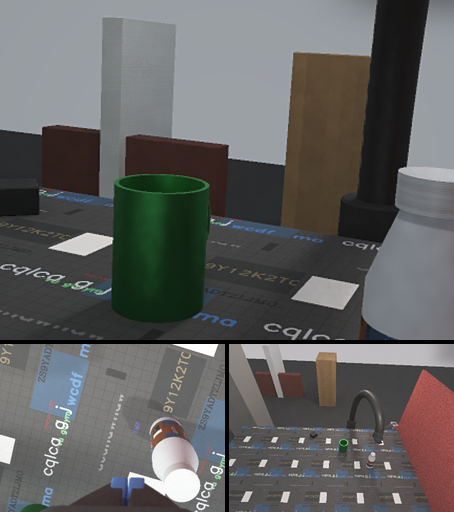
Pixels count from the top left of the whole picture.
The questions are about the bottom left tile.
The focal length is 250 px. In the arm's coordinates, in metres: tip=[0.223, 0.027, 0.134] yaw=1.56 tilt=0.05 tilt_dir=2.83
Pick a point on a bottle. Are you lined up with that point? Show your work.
Bottle: pixel (174, 459)
Spot straight below the gripper: (136, 411)
Error right in the image ≈ 0.037 m
Error up in the image ≈ -0.016 m
Image right, in the arm's axes = (cos(yaw), sin(yaw)) = (cos(1.56), sin(1.56)) = (0.011, 1.000)
Image up, in the arm's axes = (-sin(yaw), cos(yaw)) = (-1.000, 0.011)
Move = error right × image right + error up × image up = 0.037 × (0.011, 1.000) + (-0.016) × (-1.000, 0.011) = (0.016, 0.037) m
Goal = tip + move = (0.223, 0.027) + (0.016, 0.037) = (0.239, 0.064) m
Distance to move = √(0.016² + 0.037²) = 0.040 m
Lined up (within 0.02 m)? 0.040 ≥ 0.02, so no
